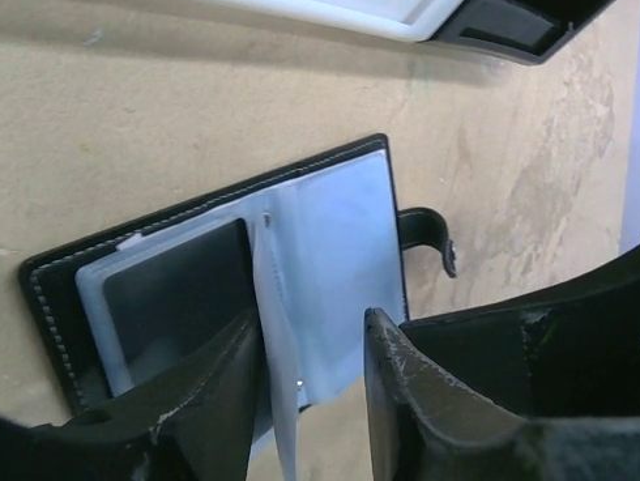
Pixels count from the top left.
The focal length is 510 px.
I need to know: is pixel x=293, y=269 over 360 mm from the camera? Nope
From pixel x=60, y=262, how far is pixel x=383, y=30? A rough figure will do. 129 mm
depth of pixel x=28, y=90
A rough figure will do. 130 mm
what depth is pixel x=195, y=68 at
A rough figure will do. 163 mm
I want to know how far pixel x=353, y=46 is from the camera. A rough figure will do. 213 mm
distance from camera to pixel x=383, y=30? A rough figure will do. 179 mm
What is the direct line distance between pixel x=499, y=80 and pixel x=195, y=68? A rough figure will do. 217 mm
